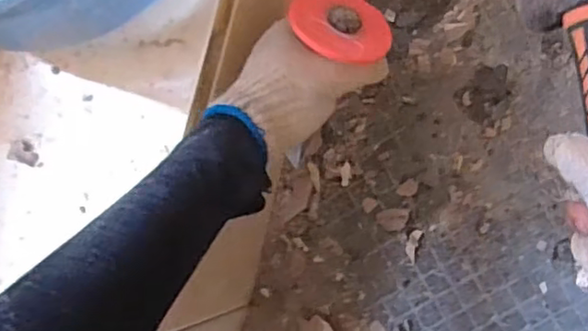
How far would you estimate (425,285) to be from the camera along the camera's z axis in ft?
1.897

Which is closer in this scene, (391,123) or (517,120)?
(517,120)

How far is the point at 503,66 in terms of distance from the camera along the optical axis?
556 millimetres

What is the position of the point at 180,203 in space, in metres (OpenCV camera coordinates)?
(-0.065, 0.023, 0.396)

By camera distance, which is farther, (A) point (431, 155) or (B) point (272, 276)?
(B) point (272, 276)

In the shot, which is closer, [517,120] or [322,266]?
[517,120]

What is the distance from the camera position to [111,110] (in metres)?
0.501

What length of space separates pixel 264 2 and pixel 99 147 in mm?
169

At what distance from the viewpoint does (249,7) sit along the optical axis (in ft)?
1.619

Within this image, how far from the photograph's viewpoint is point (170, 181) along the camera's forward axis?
0.396 m

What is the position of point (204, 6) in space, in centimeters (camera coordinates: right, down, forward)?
(-6.1, -11.6, 47.2)

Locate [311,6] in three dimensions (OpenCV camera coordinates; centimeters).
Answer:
(1.5, -11.7, 45.9)

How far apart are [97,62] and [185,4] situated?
8.4 cm

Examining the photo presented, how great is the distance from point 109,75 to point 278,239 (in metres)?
0.232

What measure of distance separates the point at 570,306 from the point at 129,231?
15.05 inches

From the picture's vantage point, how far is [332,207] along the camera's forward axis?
619 millimetres

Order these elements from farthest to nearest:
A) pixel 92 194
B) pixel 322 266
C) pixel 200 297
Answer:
pixel 322 266, pixel 200 297, pixel 92 194

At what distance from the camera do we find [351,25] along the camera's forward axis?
1.496 feet

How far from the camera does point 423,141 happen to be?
585 mm

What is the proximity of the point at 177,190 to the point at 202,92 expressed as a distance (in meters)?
0.107

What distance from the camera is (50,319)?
0.349m

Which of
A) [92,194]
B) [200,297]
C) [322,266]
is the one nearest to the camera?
[92,194]

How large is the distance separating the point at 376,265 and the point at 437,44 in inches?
8.94
